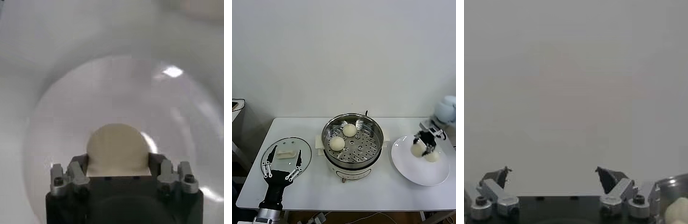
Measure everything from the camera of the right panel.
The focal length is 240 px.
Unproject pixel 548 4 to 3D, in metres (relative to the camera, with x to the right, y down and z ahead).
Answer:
(-0.081, -0.307, 0.691)

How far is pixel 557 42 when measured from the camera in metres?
0.69

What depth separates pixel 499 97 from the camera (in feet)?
2.15

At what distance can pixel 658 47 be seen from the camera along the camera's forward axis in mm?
764

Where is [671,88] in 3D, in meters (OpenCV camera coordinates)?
(0.285, -0.069, 0.779)

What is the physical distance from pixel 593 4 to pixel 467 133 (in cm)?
51.9

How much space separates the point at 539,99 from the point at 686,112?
1.477 feet

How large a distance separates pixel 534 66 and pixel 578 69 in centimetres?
12.6

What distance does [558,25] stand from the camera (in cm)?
69.7

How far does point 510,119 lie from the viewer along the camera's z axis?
0.66 meters

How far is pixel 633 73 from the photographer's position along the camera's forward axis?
743mm

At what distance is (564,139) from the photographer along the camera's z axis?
2.258 ft

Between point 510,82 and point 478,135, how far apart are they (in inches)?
6.90

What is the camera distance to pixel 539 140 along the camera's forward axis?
67.3 centimetres

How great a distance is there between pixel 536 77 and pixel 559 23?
0.17m

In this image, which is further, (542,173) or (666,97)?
(666,97)

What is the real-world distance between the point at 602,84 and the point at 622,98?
7.4 centimetres

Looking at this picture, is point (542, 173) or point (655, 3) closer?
point (542, 173)

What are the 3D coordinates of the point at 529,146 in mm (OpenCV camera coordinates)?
(-135, 97, 666)

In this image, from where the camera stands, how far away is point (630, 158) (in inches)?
28.80
